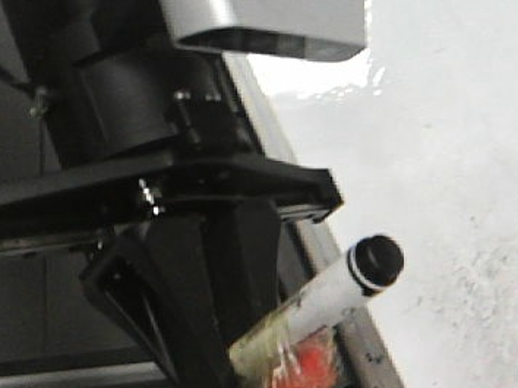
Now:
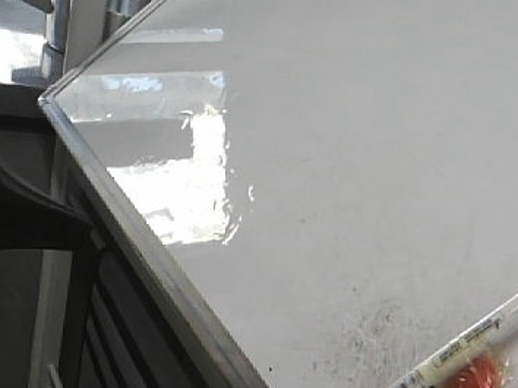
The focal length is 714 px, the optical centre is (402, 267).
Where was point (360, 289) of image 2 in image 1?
[479, 220]
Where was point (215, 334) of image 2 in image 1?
[325, 244]
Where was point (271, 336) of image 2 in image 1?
hidden
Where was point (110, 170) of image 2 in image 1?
hidden
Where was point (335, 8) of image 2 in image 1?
out of view
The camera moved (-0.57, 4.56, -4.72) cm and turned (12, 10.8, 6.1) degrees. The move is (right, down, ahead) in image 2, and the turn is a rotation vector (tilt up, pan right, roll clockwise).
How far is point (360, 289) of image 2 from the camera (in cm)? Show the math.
Same point in image 1: (479, 220)
Lens distortion: small
Without the rotation = (479, 220) rotated by (-12, -10.8, -6.1) degrees = (346, 370)
Shift in y = 370 − 289 = 81 px
Pixels from centre = 370 − 267 = 103 px
Depth = (focal length × move down − pixels from centre × move ahead) ÷ shift = (714 × 4.56 − 103 × (-4.72)) ÷ 81 = (3255.84 − (-486.16)) ÷ 81 = 3742 ÷ 81 = 46.2 cm
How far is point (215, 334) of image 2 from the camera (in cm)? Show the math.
Same point in image 1: (325, 244)
Lens distortion: small
Without the rotation = (325, 244) rotated by (-12, -10.8, -6.1) degrees = (188, 414)
Shift in y = 414 − 334 = 80 px
Pixels from centre = 414 − 267 = 147 px
Depth = (focal length × move down − pixels from centre × move ahead) ÷ shift = (714 × 4.56 − 147 × (-4.72)) ÷ 80 = (3255.84 − (-693.84)) ÷ 80 = 3949.68 ÷ 80 = 49.4 cm
